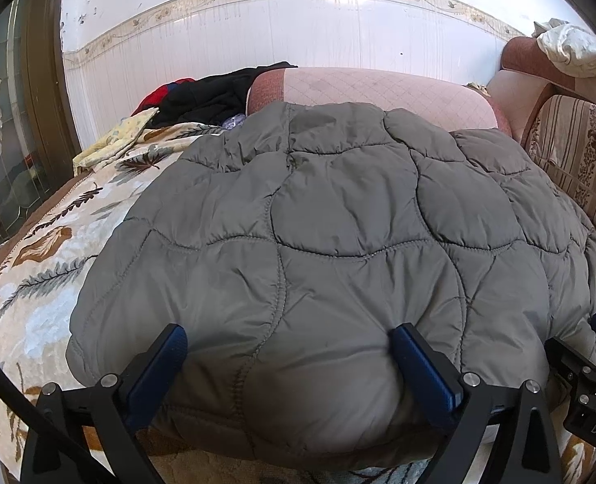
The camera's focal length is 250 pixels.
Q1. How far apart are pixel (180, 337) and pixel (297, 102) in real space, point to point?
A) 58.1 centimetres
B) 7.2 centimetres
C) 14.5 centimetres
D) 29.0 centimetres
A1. A

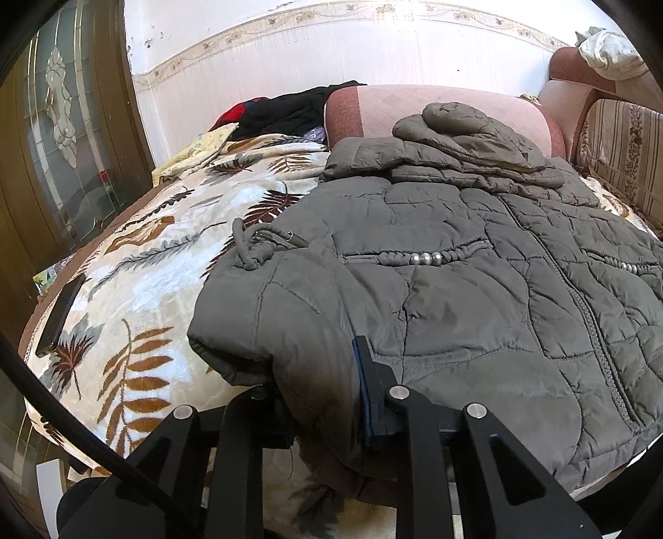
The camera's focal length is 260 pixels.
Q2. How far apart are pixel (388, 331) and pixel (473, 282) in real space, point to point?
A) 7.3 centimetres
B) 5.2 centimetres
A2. A

